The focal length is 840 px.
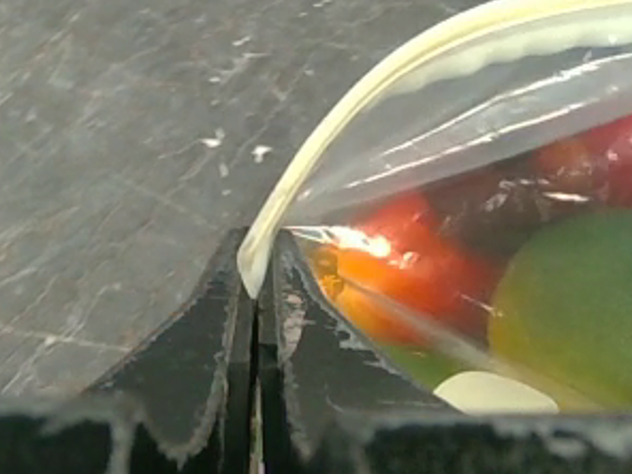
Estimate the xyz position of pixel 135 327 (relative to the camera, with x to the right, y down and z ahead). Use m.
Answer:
(-0.076, 0.038, 0.355)

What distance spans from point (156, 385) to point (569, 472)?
0.057 metres

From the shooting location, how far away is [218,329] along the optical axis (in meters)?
0.100

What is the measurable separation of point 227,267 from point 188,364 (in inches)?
1.46

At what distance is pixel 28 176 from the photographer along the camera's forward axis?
1.252 ft

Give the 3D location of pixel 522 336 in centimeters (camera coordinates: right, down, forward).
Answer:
(4.7, 2.2, 19.8)

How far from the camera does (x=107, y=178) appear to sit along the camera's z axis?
1.279ft

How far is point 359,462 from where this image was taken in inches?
1.35

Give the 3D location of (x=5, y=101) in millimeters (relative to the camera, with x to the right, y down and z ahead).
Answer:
(-154, -67, 401)

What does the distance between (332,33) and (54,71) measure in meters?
0.157

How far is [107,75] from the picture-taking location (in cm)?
42.2

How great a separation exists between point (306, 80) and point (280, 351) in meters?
0.367

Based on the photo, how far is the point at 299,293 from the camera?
11.4 centimetres

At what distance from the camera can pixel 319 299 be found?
112 mm

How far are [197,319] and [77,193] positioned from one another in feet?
0.970

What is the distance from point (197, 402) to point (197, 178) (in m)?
0.327

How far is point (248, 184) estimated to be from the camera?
0.405 meters

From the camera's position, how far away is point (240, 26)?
0.459m
